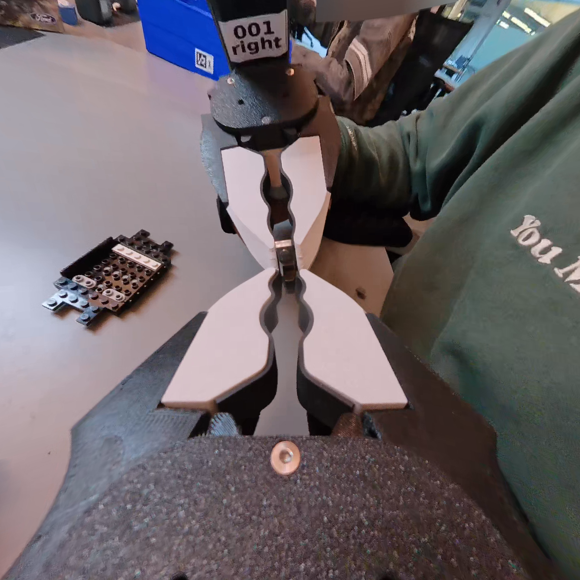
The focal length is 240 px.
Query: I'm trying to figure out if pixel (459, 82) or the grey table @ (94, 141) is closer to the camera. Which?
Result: Going with the grey table @ (94, 141).
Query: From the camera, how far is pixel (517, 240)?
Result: That's 177 mm.
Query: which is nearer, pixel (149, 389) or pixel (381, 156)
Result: The nearer one is pixel (149, 389).
